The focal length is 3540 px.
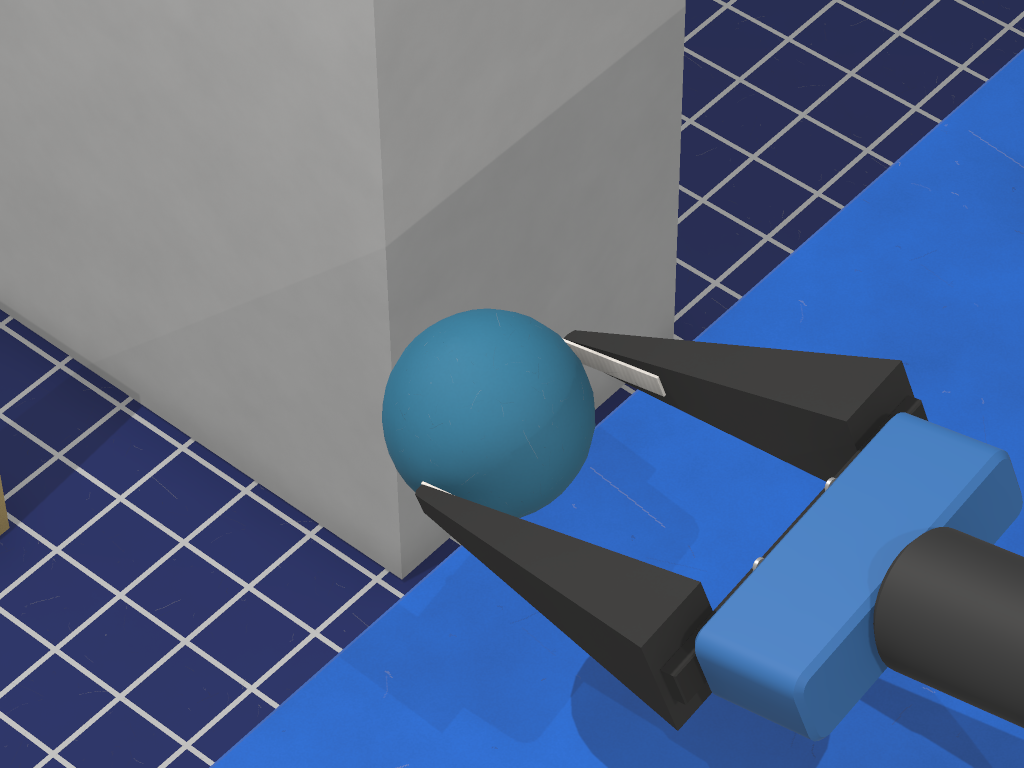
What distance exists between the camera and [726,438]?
1.26 m

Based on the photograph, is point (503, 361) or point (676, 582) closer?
point (676, 582)

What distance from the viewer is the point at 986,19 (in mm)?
2521

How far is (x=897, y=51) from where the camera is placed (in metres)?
2.50

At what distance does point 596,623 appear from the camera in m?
1.01

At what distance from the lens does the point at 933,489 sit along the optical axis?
39.55 inches

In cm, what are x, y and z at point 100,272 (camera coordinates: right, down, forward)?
(-25.6, -6.9, 220.4)

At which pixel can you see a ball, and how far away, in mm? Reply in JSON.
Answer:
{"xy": [490, 411], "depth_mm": 1075}

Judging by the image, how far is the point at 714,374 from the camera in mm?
1071

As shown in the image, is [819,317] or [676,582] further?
[819,317]

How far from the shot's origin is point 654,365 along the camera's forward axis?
3.564 feet

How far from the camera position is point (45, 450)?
7.383 feet

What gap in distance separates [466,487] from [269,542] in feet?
3.69

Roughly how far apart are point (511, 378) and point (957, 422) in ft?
0.80

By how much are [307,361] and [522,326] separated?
1.01 metres

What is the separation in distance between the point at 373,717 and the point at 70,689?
3.197 feet

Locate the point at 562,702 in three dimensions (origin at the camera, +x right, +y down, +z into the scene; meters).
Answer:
(0.017, 0.106, 1.176)
